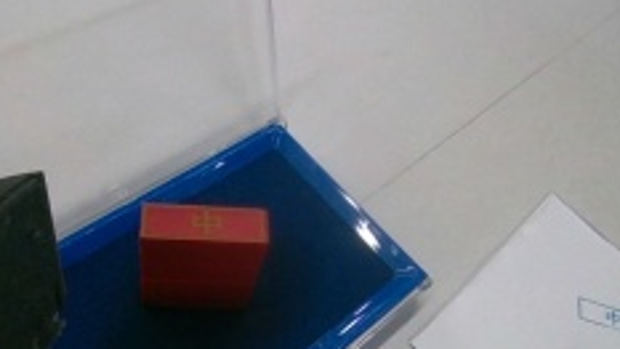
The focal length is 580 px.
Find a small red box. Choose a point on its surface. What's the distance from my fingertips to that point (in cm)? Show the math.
Where the fingertips would meet: pixel (331, 223), depth ≈ 10.8 cm
Small red box: pixel (206, 241), depth ≈ 14.6 cm
Forward = object depth - fingertip depth = 14.6 - 10.8 = 3.8 cm
Right of the fingertips ≈ -3.0 cm
Down from the fingertips ≈ 0.3 cm
Total distance = √(forward² + right² + down²) = √(3.8² + (-3.0)² + 0.3²) = 4.9 cm
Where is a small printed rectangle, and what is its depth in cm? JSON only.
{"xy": [597, 313], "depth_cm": 23.1}
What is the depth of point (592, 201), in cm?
26.4
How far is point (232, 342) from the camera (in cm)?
17.8
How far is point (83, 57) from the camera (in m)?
0.239
